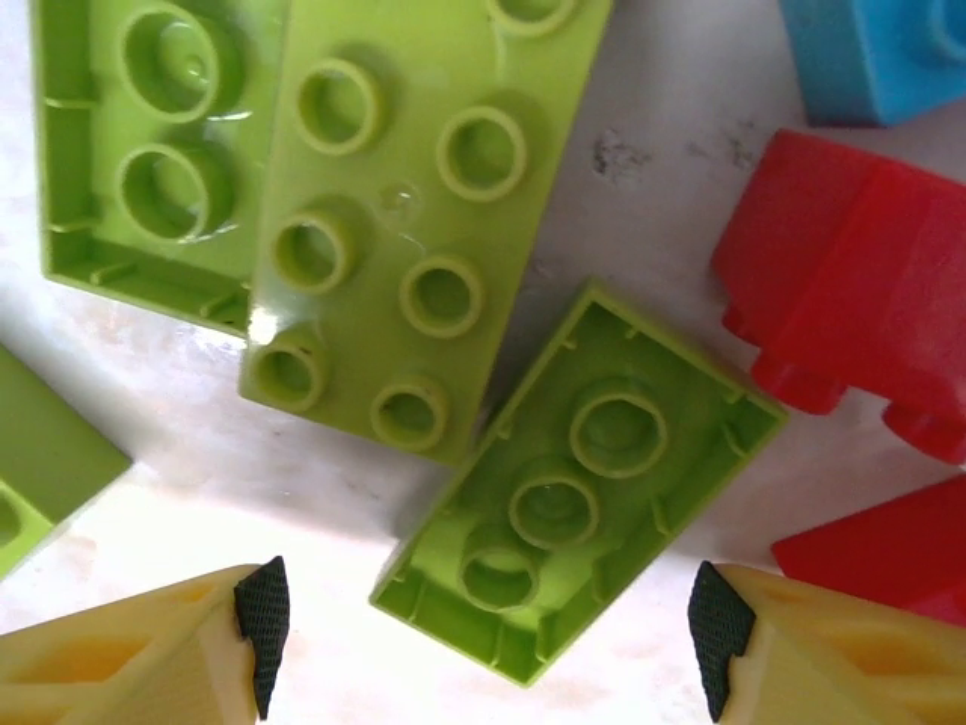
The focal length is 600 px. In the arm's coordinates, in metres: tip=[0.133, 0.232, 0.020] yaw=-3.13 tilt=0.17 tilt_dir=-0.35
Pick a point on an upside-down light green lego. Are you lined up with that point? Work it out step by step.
Upside-down light green lego: pixel (581, 476)
Spot straight below the gripper: (490, 575)
Gap right in the image ≈ 0.013 m
Gap up in the image ≈ 0.019 m
Image right, in the arm's axes = (cos(yaw), sin(yaw)) = (cos(-3.13), sin(-3.13)) = (-1.000, -0.012)
Image up, in the arm's axes = (-sin(yaw), cos(yaw)) = (0.012, -1.000)
Move = gap right × image right + gap up × image up = 0.013 × (-1.000, -0.012) + 0.019 × (0.012, -1.000) = (-0.013, -0.019) m
New position = tip + move = (0.133, 0.232) + (-0.013, -0.019) = (0.120, 0.213) m
Distance to move = √((-0.013)² + (-0.019)²) = 0.023 m
Lined up (within 0.02 m)? 0.023 ≥ 0.02, so no
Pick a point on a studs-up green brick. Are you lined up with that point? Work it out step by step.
Studs-up green brick: pixel (415, 212)
Spot straight below the gripper: (490, 575)
Gap right in the image ≈ -0.007 m
Gap up in the image ≈ 0.058 m
Image right, in the arm's axes = (cos(yaw), sin(yaw)) = (cos(-3.13), sin(-3.13)) = (-1.000, -0.012)
Image up, in the arm's axes = (-sin(yaw), cos(yaw)) = (0.012, -1.000)
Move = gap right × image right + gap up × image up = -0.007 × (-1.000, -0.012) + 0.058 × (0.012, -1.000) = (0.008, -0.058) m
New position = tip + move = (0.133, 0.232) + (0.008, -0.058) = (0.141, 0.174) m
Distance to move = √(0.008² + (-0.058)²) = 0.059 m
Lined up (within 0.02 m)? 0.059 ≥ 0.02, so no
